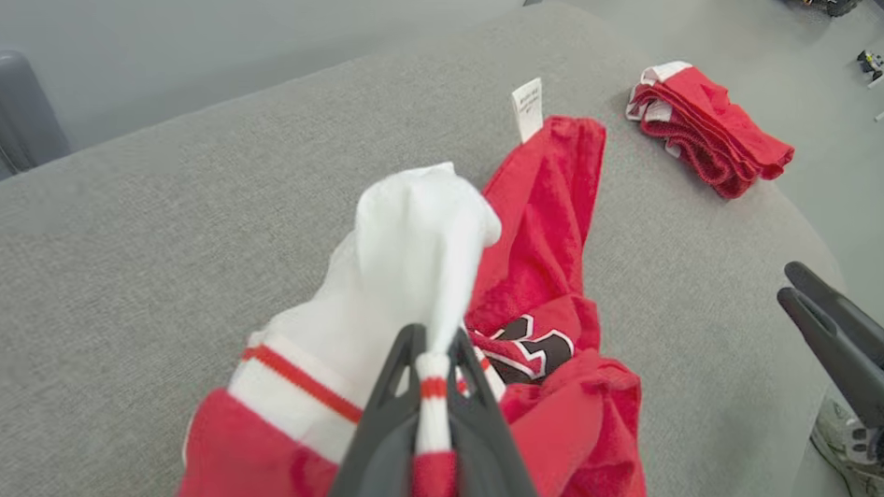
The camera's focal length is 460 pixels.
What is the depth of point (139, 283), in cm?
23.6
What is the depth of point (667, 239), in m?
0.385
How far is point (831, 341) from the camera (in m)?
0.252
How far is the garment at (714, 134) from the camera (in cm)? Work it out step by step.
Physical size: about 14.8 cm
Edges: (643, 75), (767, 179)
Apparent size = sqrt((767 - 643)^2 + (179 - 75)^2) = 162 px
Distance from the camera = focal length * physical size / apparent size = 460 * 14.8 / 162 = 42.0 cm
